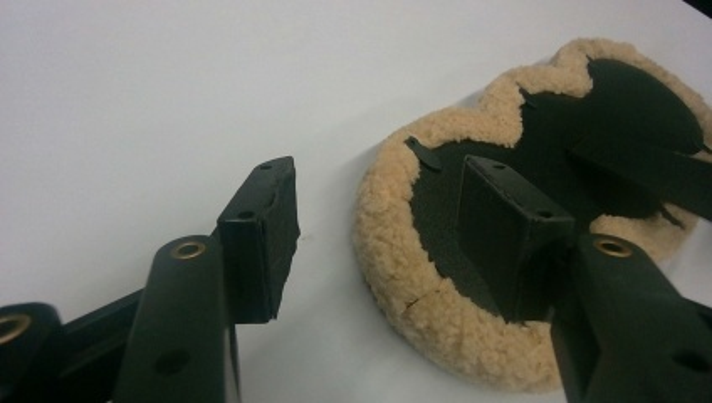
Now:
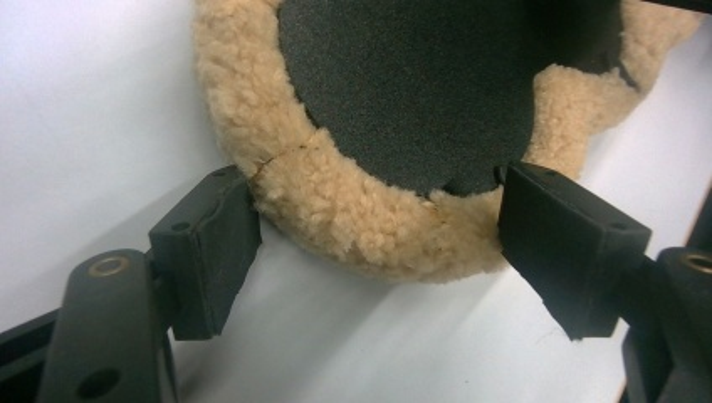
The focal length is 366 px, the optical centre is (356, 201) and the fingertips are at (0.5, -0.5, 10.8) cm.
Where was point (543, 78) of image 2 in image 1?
[597, 226]
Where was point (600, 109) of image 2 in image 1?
[651, 247]
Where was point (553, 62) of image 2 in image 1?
[602, 213]
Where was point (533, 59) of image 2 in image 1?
[586, 212]
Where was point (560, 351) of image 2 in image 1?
out of view
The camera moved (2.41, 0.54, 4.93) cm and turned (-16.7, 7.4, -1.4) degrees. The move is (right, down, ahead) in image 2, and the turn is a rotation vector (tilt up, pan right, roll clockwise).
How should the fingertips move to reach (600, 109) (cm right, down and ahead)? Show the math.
In image 1: (651, 247)
Lens distortion: small, but the parallax is too slight for a reliable depth
Depth ≈ 13.7 cm
Right of the camera = (x − centre x) × depth ÷ focal length = (600 − 356) × 13.7 ÷ 366 = 9.1 cm
Down from the camera = (y − centre y) × depth ÷ focal length = (109 − 201) × 13.7 ÷ 366 = -3.4 cm
From the fingertips = (right, down, depth) − fingertips = (9.1, -3.4, 13.7) − (0.5, -0.5, 10.8) = (8.6, -2.9, 2.9) cm
Between the fingers? no
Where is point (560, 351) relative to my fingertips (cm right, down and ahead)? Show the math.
In image 1: out of view, so can't triangulate
Depth ≈ 13.7 cm
Right of the camera = (x − centre x) × depth ÷ focal length = (560 − 356) × 13.7 ÷ 366 = 7.6 cm
Down from the camera = (y − centre y) × depth ÷ focal length = (351 − 201) × 13.7 ÷ 366 = 5.6 cm
From the fingertips = (right, down, depth) − fingertips = (7.6, 5.6, 13.7) − (0.5, -0.5, 10.8) = (7.1, 6.1, 2.9) cm
Between the fingers? no
